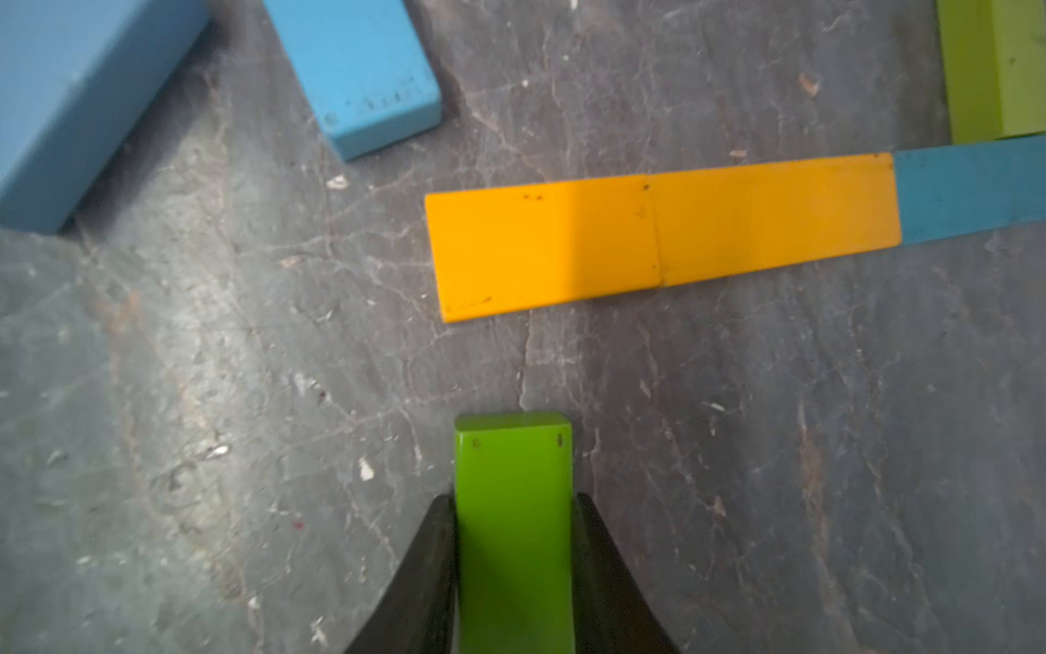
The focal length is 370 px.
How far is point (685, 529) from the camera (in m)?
0.120
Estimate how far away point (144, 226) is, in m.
0.086
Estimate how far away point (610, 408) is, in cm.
11.4
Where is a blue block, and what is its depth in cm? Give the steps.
Position in the image: (350, 42)
Edges: (301, 84), (415, 35)
Apparent size = √((415 − 301)² + (84 − 35)²) = 124 px
True size ≈ 2.8 cm
Distance from the camera = focal length × true size ÷ apparent size = 370 × 2.8 ÷ 124 = 8.4 cm
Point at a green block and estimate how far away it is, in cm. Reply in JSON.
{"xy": [514, 482], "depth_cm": 8.5}
